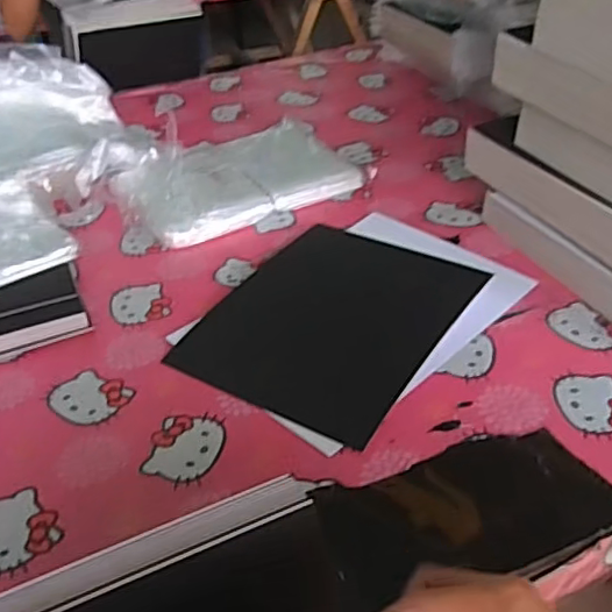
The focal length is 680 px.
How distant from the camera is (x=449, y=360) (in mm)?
751

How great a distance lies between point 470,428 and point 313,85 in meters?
0.969

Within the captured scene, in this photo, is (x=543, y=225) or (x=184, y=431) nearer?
(x=184, y=431)

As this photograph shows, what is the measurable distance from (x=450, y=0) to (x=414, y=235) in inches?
23.00

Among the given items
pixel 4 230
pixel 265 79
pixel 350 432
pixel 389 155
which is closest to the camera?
pixel 350 432

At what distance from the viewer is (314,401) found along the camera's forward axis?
697mm

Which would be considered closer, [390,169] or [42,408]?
[42,408]

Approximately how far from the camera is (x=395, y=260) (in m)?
0.910

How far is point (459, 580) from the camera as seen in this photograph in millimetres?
337

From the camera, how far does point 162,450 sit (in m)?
0.648

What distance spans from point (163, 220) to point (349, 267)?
0.883 feet

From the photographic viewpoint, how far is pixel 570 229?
0.853m

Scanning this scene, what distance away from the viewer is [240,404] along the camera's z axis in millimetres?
696

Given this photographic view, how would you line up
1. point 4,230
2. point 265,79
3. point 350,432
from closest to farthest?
1. point 350,432
2. point 4,230
3. point 265,79

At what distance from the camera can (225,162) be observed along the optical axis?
1.085 metres

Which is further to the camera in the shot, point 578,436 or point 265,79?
point 265,79

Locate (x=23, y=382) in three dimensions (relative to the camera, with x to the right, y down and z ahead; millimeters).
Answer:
(-311, 84, 725)

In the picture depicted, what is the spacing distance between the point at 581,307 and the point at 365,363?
10.95 inches

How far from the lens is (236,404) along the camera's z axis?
697 mm

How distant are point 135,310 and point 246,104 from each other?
694 mm

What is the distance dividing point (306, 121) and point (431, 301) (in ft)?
1.999

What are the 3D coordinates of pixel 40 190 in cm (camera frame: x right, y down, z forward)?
(-38.0, -16.5, 95.6)

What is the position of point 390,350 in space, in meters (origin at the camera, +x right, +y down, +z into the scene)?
(0.091, 0.050, 0.756)
